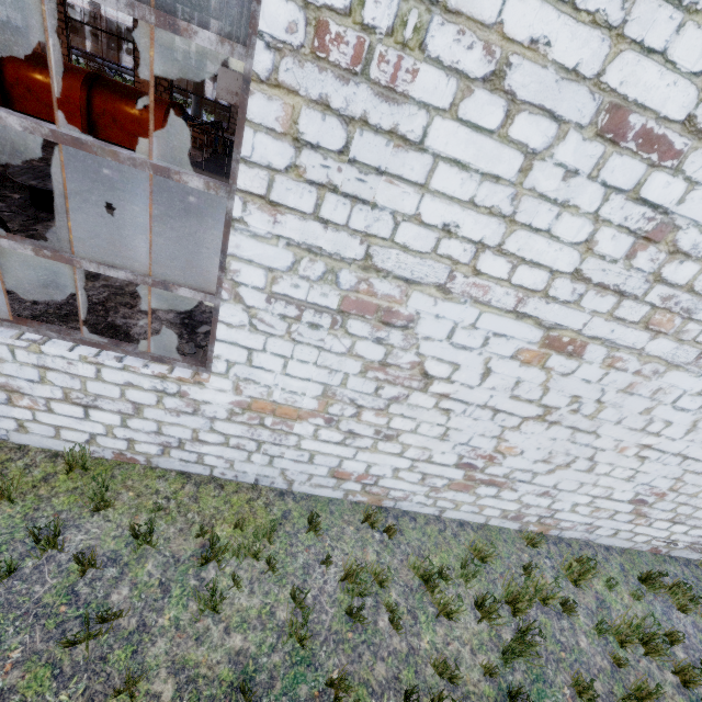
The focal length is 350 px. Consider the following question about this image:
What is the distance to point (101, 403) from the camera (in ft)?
13.8

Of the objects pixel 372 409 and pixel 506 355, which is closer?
pixel 506 355

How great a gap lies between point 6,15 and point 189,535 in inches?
1883

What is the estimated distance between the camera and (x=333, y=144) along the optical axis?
8.86 ft

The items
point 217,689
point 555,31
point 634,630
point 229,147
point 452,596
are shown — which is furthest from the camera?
point 229,147

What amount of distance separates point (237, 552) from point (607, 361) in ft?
16.1

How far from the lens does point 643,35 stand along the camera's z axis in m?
2.37

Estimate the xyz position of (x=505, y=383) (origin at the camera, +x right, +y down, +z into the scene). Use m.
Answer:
(1.82, 0.38, 4.14)

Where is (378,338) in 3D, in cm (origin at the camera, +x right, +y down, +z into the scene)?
(30, -13, 374)

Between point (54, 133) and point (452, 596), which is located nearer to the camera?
point (54, 133)

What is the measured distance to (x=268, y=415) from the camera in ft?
14.3

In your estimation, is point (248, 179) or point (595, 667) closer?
point (248, 179)

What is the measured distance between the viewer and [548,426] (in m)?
4.59

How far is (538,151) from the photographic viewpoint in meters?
2.76

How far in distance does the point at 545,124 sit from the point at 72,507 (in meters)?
6.19

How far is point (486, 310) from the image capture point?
3.58 meters

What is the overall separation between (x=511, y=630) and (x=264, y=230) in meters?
5.86

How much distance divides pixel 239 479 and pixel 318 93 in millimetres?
4746

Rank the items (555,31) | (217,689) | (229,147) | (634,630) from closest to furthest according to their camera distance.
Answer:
1. (555,31)
2. (217,689)
3. (634,630)
4. (229,147)

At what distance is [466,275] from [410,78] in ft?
5.38

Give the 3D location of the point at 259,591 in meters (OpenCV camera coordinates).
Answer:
(-1.08, 2.84, 4.14)

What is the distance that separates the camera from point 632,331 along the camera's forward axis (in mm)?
3762

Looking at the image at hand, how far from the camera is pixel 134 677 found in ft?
9.99
